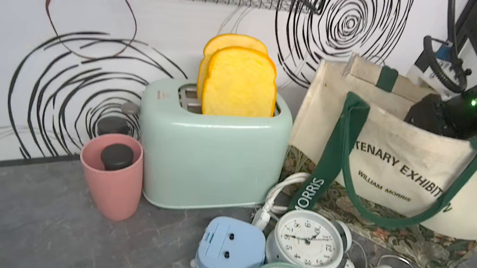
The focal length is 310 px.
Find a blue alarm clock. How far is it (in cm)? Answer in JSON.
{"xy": [229, 256], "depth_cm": 41.5}
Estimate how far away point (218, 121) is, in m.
0.42
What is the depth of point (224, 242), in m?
0.43
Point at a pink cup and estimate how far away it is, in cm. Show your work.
Position in the image: (116, 187)
Edge pixels: (111, 134), (111, 219)
Span in the image = 219 − 134 = 85 px
Physical span ≈ 11.8 cm
Depth = focal length × physical span ÷ span in the image = 310 × 11.8 ÷ 85 = 43.0 cm
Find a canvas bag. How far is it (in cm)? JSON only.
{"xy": [429, 177], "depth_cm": 39.4}
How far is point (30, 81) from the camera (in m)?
0.49
